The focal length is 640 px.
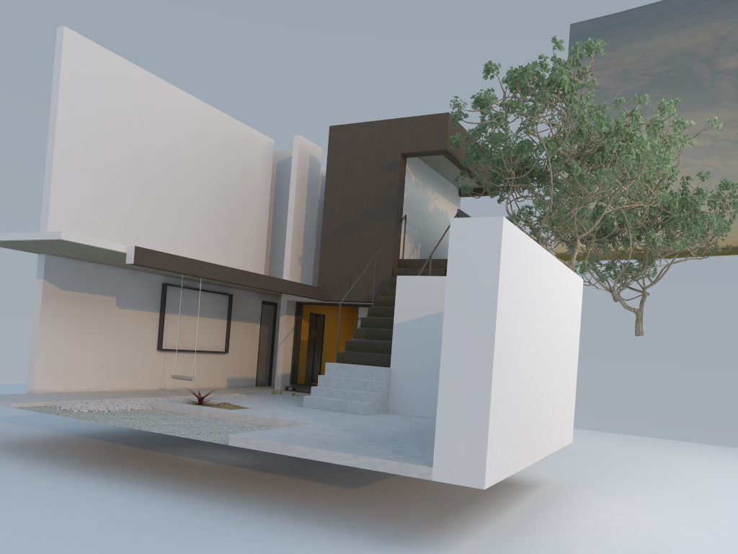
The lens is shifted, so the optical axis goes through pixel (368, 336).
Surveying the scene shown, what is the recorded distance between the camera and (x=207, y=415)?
9.02 meters

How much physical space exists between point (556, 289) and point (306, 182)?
340 inches

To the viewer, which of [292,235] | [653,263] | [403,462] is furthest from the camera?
[653,263]

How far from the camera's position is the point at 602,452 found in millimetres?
13053

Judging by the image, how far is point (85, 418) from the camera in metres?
7.95

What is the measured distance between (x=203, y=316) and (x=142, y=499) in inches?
269

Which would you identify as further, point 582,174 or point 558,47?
point 582,174

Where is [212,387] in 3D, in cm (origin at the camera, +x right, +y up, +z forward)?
(-334, -108, 1355)

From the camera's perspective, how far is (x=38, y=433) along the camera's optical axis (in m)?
10.3

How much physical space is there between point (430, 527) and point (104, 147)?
847 centimetres

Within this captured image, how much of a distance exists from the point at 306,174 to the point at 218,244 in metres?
2.85

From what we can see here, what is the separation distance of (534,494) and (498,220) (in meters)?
4.42

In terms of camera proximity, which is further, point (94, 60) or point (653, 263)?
point (653, 263)

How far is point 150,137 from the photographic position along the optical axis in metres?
11.7

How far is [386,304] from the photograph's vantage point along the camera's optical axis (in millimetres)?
12066

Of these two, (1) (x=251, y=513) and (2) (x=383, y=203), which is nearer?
(1) (x=251, y=513)

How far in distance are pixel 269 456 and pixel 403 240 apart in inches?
222

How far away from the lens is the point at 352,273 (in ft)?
43.5

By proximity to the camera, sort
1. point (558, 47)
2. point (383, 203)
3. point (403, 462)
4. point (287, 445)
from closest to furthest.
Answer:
1. point (403, 462)
2. point (287, 445)
3. point (558, 47)
4. point (383, 203)

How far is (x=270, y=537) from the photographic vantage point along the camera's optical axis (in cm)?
579

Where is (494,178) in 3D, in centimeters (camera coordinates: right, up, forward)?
(228, 288, 1155)

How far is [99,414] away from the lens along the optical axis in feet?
27.7

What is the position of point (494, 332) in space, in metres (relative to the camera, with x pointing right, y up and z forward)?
(1.08, 0.04, 5.49)
